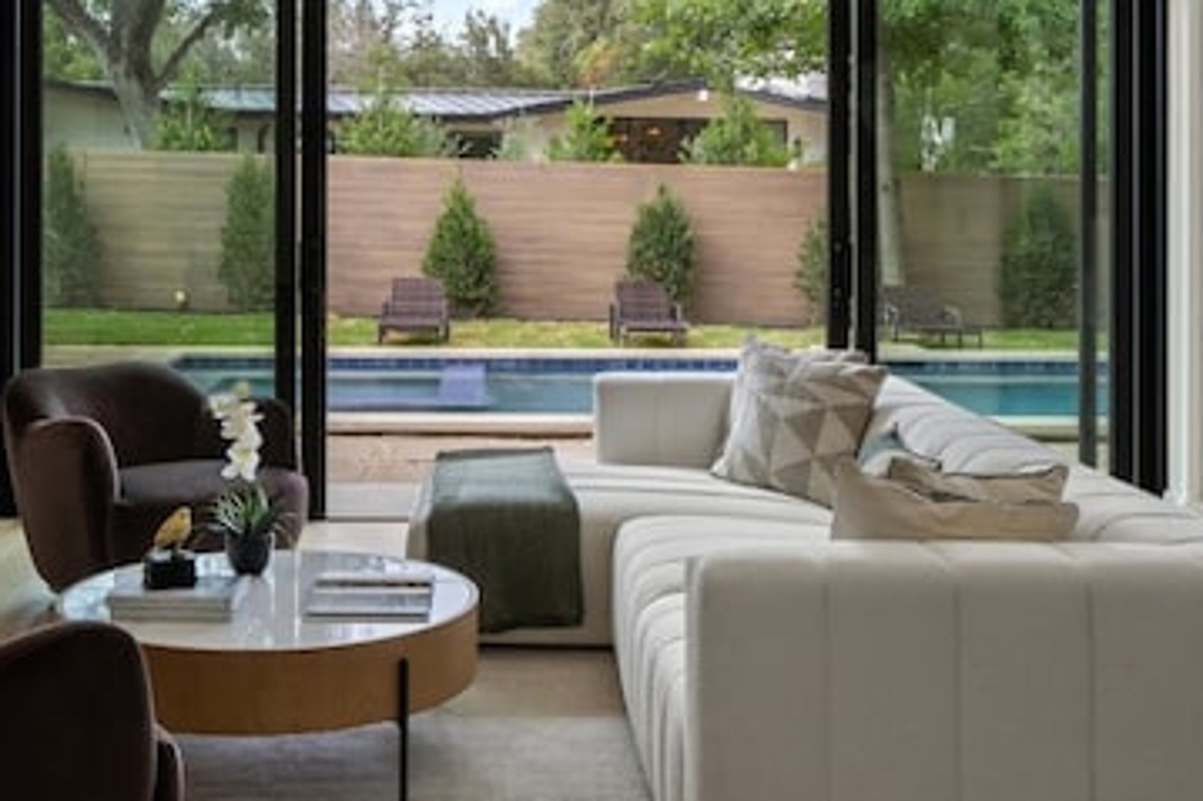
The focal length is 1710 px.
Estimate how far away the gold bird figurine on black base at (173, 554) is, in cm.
388.3
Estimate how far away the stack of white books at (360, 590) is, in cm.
387.1
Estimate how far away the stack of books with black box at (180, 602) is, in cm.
367.8
